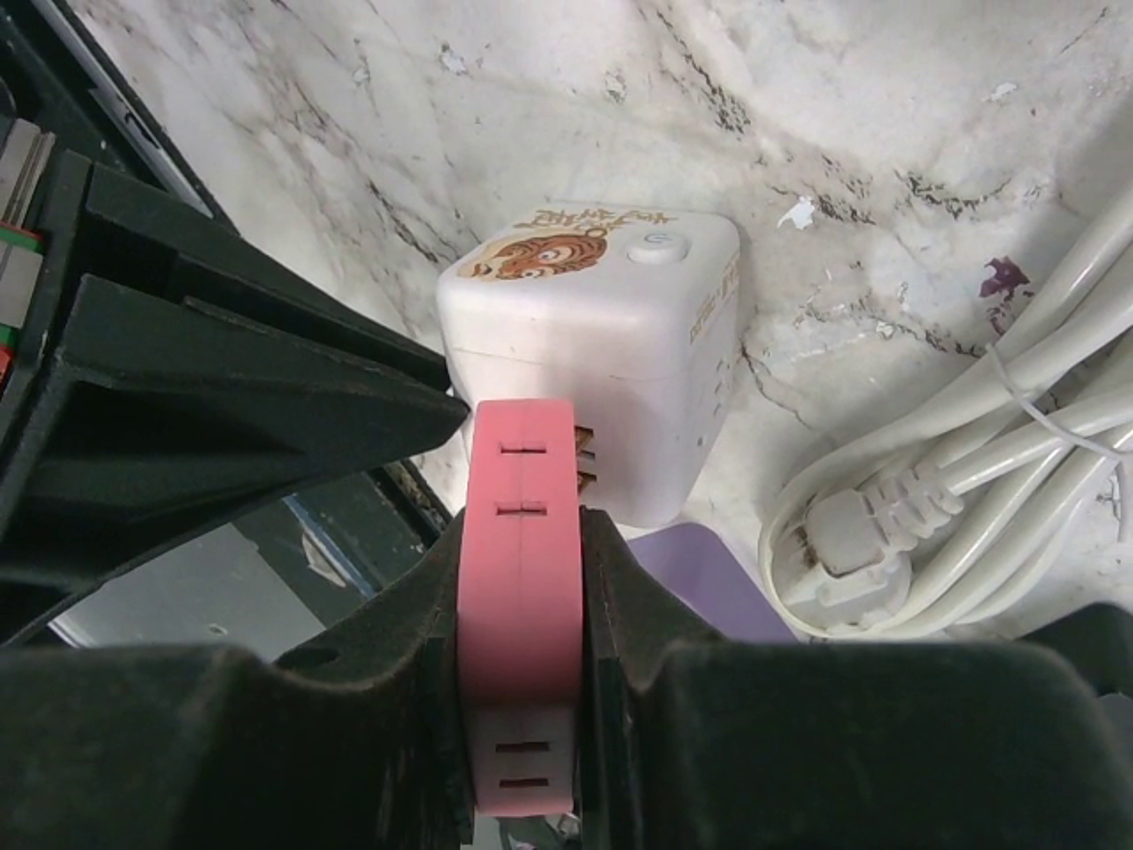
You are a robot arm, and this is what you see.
depth reading for the white cube socket: 5 inches
